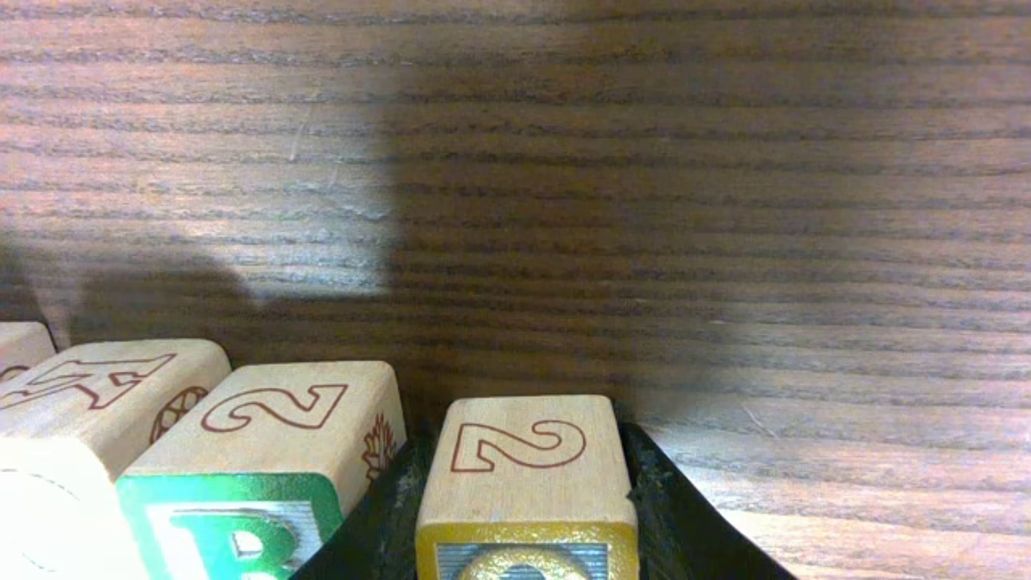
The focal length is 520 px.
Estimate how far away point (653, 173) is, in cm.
8.0
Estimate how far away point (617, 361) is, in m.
0.091
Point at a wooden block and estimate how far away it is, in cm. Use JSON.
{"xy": [527, 506], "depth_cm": 7.1}
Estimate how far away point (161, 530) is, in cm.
7.3
